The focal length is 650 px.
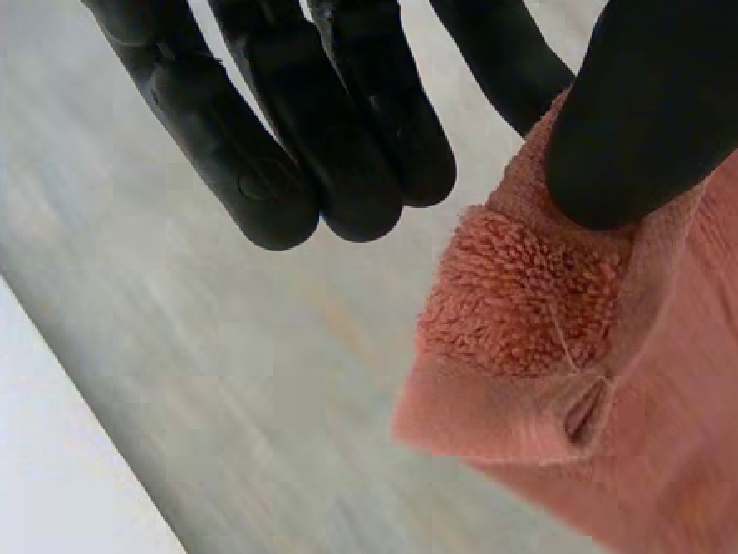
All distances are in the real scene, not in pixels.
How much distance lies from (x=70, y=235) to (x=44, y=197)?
0.052m

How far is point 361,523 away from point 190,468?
160 millimetres

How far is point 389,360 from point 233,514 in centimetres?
18.8

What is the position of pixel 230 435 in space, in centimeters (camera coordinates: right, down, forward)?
(-11.8, 13.5, 58.1)

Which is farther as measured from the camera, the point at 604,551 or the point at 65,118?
the point at 65,118

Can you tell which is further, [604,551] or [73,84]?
[73,84]

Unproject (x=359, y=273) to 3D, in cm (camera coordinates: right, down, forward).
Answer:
(-0.7, -0.3, 56.1)

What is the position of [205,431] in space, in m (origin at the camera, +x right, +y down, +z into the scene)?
(-0.141, 0.134, 0.588)

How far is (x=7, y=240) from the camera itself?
0.676 meters

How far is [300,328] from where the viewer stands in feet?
1.874

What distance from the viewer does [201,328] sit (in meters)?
0.599

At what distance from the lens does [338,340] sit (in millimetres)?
560

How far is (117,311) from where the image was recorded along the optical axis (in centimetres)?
62.8

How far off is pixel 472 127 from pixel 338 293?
185 millimetres

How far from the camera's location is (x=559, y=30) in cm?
53.2

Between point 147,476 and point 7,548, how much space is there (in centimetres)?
11.3

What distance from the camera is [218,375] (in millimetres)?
590

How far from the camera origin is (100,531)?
0.565 m

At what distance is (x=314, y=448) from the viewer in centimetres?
55.7

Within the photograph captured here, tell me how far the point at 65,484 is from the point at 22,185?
298 millimetres
